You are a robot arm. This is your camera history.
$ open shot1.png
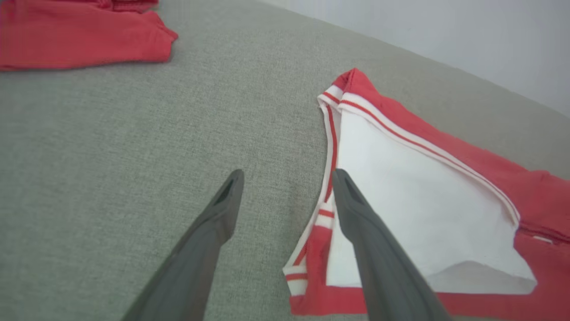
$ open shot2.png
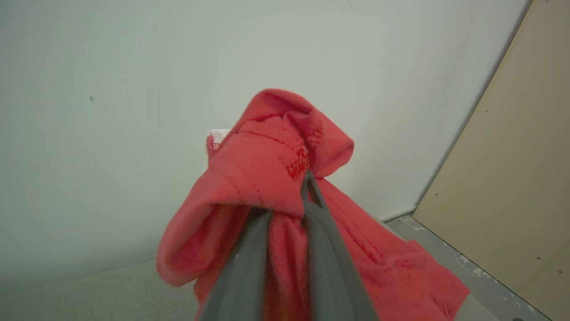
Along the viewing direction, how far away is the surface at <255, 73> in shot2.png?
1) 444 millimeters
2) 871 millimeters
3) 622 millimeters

1

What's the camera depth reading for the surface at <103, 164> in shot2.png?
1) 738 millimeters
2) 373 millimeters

2

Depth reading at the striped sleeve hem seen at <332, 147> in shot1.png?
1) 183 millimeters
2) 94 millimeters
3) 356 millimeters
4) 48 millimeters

1

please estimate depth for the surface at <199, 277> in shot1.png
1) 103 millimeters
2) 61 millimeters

2

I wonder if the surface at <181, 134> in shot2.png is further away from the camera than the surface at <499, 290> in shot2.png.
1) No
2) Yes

1

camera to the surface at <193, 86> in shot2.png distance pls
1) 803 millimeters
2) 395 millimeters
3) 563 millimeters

2

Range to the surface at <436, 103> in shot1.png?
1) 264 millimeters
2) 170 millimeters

1

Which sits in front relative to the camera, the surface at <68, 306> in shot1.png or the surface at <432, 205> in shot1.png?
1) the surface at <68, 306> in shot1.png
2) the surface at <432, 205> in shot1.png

1

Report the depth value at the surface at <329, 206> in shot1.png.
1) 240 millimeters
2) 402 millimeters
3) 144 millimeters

3

